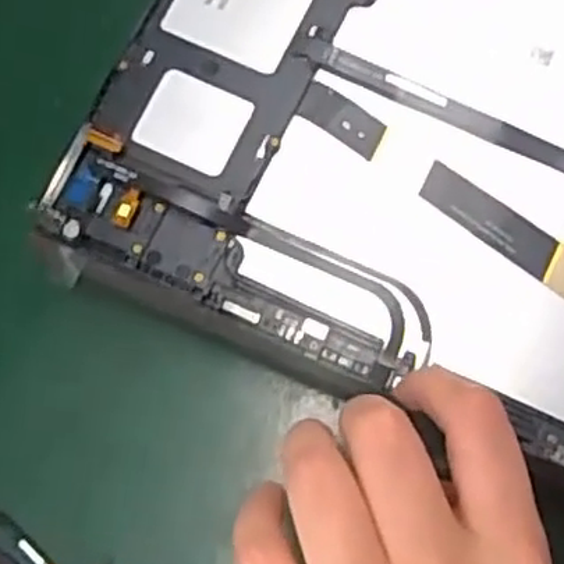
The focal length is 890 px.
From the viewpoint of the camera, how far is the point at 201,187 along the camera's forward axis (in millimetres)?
289

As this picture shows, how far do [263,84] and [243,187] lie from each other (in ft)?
0.12

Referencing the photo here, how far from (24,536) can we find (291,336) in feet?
0.36

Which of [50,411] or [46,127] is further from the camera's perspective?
[46,127]

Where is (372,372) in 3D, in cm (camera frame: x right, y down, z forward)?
(2.8, 2.8, 26.7)

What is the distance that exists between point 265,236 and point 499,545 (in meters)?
0.12

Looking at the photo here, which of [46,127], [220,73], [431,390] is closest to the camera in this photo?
[431,390]

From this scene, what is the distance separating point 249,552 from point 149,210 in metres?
0.12

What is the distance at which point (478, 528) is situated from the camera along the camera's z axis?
0.679 ft

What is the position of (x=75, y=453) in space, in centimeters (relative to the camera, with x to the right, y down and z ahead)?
(-6.7, 5.7, 29.5)

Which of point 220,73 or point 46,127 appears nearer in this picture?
point 220,73

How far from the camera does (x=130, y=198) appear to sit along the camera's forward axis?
286 millimetres

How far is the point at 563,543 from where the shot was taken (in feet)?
0.88

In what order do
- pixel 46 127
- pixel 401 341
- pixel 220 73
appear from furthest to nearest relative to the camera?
pixel 46 127 > pixel 220 73 > pixel 401 341

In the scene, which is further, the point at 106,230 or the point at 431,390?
the point at 106,230

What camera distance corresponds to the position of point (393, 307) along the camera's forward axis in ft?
0.90

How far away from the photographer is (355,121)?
0.29 meters

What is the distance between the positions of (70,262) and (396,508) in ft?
0.44

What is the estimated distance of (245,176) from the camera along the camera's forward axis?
0.29 m

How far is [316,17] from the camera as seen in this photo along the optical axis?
301mm

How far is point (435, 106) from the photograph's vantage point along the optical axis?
0.29 m

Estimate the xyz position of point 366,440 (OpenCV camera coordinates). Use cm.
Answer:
(2.1, 4.0, 21.9)

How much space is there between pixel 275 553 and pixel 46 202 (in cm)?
13.9
